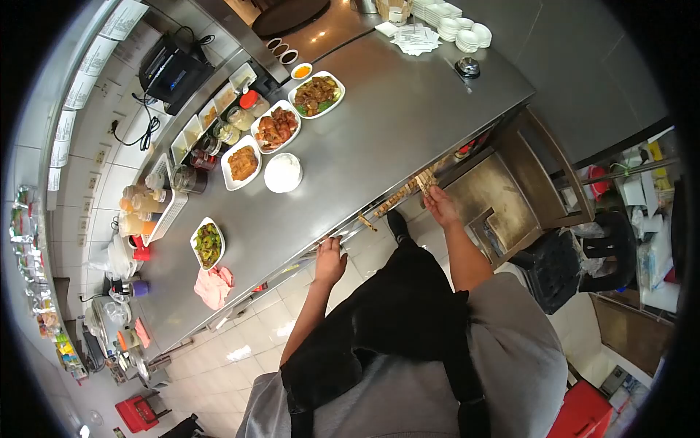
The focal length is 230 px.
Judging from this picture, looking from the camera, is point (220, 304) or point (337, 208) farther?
point (220, 304)

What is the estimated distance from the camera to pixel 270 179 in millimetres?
556

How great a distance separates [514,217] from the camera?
0.762m

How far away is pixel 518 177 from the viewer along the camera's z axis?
73.1 cm

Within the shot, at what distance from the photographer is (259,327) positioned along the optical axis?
59.28 inches

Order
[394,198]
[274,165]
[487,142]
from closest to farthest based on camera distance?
[274,165], [394,198], [487,142]

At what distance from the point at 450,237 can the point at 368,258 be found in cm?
86.0

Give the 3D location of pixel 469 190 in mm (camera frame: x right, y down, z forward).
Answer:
(521, -175, 836)

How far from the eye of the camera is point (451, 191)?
0.841m

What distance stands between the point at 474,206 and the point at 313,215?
672 mm

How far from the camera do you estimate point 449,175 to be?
0.847m

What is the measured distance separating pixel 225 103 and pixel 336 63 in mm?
574

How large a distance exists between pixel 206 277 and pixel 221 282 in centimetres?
8.0

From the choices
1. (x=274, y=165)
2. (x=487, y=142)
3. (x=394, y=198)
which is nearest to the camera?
(x=274, y=165)

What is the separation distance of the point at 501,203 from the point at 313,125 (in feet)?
2.622

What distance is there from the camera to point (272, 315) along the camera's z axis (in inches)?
58.43

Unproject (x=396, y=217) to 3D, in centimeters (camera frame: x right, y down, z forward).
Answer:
(28.8, -8.3, 127.9)

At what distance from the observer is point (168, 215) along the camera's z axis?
2.198 ft

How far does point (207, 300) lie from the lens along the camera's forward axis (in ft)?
2.179

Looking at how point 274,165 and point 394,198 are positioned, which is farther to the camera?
point 394,198

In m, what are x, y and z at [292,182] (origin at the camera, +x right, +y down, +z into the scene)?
(-0.137, -0.123, 0.549)

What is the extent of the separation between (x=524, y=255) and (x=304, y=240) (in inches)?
37.21
